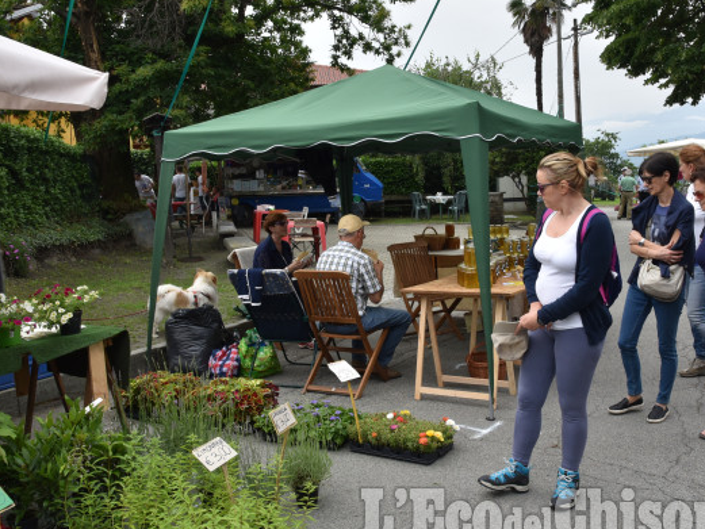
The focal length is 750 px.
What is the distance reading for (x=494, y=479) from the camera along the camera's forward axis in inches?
148

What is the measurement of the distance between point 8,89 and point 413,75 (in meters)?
3.81

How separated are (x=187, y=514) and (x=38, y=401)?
3219mm

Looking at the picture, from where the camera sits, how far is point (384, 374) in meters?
6.19

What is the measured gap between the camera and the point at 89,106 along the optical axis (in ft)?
13.7

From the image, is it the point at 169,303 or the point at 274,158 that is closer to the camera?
the point at 169,303

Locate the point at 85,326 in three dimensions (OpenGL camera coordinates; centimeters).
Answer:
(-167, -39, -475)

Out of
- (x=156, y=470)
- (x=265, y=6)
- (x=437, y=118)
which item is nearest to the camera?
(x=156, y=470)

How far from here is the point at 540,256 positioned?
3548 millimetres

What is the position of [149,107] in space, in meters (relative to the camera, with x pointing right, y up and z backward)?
(-3.97, 3.08, -14.78)

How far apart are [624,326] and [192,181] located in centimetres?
1771

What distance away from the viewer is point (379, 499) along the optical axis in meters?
3.85

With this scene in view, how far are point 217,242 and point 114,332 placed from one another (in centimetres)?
1221

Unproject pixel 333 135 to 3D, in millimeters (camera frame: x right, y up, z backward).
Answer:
(-144, 988, -5740)

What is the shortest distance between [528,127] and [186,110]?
10.0 meters

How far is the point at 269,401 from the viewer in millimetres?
5033

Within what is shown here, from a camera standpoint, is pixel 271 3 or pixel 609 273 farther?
pixel 271 3

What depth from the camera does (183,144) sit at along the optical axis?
6305 mm

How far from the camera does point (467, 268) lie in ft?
19.3

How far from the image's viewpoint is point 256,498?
3.17 metres

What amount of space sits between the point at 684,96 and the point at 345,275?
13795 mm

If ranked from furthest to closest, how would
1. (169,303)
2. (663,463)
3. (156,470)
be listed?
(169,303), (663,463), (156,470)

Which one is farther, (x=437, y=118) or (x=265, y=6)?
(x=265, y=6)
